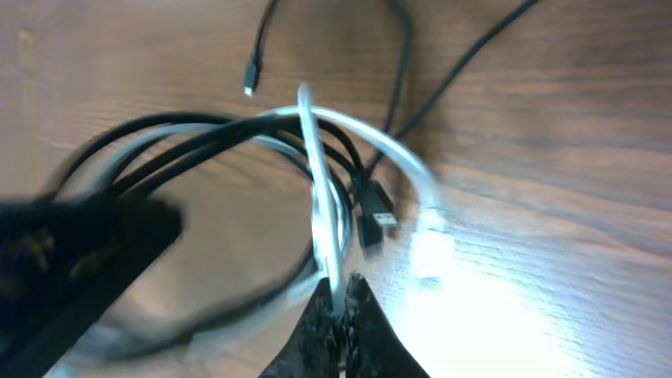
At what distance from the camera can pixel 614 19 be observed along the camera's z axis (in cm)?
15.4

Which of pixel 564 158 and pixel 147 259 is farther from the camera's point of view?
pixel 564 158

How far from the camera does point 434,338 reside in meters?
0.220

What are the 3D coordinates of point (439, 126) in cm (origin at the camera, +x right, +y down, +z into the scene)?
(6.4, -3.7, 20.6)

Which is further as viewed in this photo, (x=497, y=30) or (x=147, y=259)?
(x=497, y=30)

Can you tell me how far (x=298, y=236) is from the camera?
28.2 cm

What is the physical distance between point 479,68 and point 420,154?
0.193 ft

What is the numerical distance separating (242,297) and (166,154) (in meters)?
0.246

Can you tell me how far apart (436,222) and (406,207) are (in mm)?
21

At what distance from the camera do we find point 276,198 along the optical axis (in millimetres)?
293

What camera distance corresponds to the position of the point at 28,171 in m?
0.704

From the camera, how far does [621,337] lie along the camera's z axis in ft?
0.536

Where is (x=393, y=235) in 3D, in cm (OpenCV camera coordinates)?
(4.1, 3.3, 23.1)

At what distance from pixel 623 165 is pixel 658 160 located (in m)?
0.012

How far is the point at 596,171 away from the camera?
6.42 inches

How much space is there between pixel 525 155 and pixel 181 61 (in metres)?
0.340

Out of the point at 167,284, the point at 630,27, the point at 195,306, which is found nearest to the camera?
the point at 630,27

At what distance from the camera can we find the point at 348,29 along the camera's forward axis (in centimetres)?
23.7

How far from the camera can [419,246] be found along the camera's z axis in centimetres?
22.0

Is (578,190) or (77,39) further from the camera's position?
(77,39)

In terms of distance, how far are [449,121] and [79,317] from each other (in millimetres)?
193

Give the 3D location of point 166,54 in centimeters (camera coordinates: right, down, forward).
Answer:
(-18.5, -14.8, 37.5)

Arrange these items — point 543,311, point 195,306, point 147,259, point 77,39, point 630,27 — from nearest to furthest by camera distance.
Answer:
1. point 147,259
2. point 630,27
3. point 543,311
4. point 195,306
5. point 77,39
